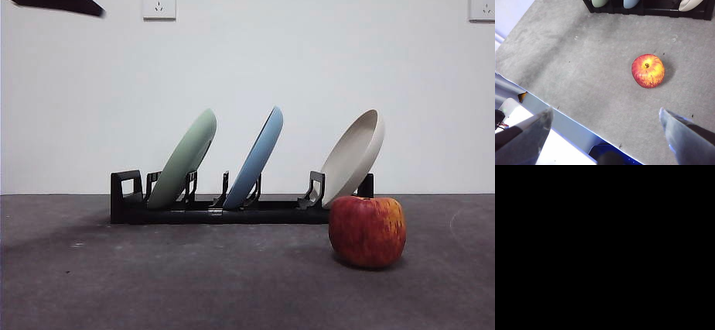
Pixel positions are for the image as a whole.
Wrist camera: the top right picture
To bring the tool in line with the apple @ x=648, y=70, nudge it right.
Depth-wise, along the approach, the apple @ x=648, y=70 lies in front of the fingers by 0.194 m.
